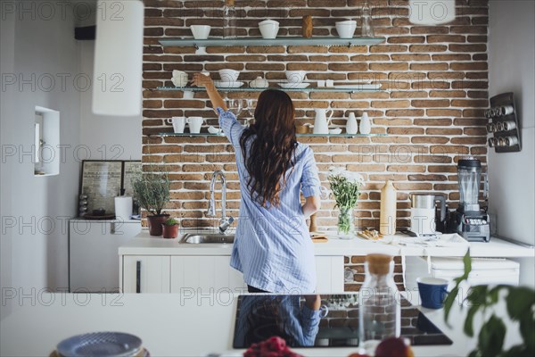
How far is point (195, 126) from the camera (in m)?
3.504
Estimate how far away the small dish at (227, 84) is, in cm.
350.0
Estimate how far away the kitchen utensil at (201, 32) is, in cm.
349.0
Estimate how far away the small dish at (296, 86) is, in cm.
353.9
